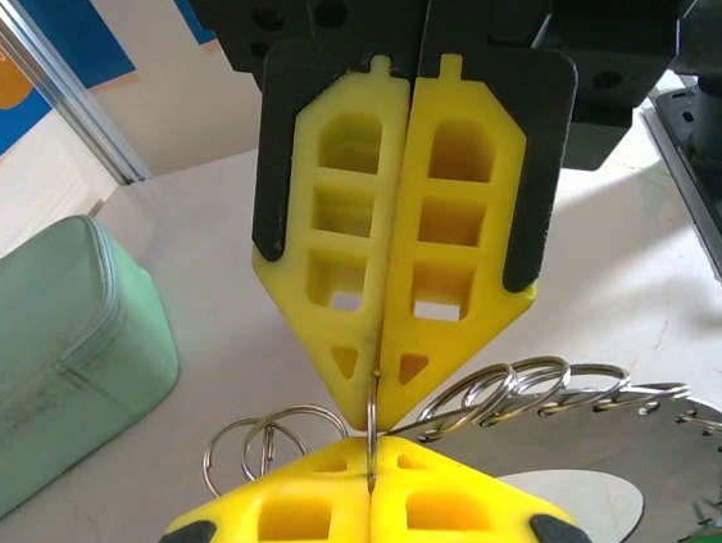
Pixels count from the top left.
**how far away is the spot at (277, 34) from the spot at (705, 476)
(Unit: meters)**
approximately 0.153 m

**Estimate how far from the lens the spot at (705, 476) is. (Unit: meters)**
approximately 0.131 m

**So is the spot at (277, 34) further from the camera than 0.044 m, would you say?**
yes

**checking depth order, the spot at (110, 179) or the spot at (66, 502) nearer the camera?**
the spot at (66, 502)

